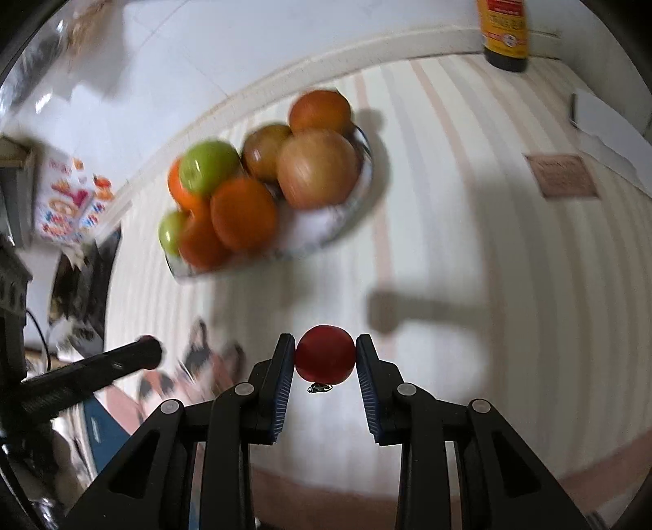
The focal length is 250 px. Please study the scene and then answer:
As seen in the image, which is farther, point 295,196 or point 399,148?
point 399,148

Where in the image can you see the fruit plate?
(363,196)

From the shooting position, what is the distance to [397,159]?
0.663 feet

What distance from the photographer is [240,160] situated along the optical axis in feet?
0.675

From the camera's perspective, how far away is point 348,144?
0.545 feet

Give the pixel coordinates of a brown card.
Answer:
(560, 175)

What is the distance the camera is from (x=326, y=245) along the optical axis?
21.1 cm

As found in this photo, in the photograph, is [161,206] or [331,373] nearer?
[331,373]

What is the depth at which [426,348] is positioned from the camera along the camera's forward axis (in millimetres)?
157

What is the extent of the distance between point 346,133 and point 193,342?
0.268 metres

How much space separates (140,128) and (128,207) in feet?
0.923

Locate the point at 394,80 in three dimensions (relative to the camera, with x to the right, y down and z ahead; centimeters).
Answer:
(8.5, -24.1, 23.0)

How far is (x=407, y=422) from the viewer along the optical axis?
56 millimetres

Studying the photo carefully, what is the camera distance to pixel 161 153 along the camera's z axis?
38.7 centimetres

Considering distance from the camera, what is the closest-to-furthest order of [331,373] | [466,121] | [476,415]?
[476,415] → [331,373] → [466,121]

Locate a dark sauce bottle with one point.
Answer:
(504, 34)

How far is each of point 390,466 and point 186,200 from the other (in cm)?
30.9

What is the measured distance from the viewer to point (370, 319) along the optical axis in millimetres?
180

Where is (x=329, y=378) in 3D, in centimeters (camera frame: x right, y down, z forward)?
(0.2, 4.1, 9.6)

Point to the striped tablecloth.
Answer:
(509,285)

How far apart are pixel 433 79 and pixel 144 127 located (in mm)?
480
